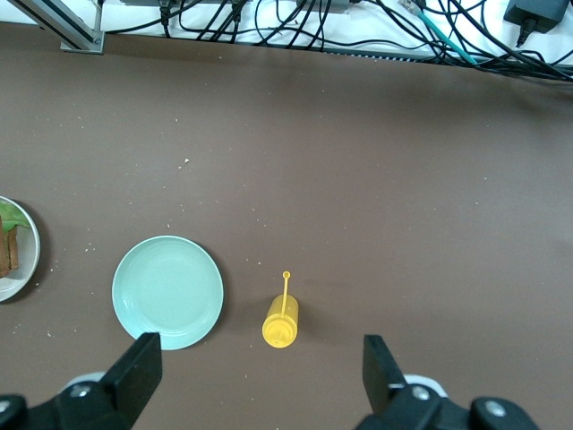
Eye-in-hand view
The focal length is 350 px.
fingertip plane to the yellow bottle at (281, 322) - 11.5 in
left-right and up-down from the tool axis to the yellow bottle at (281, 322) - right by 0.1 in / down by 4.6 in
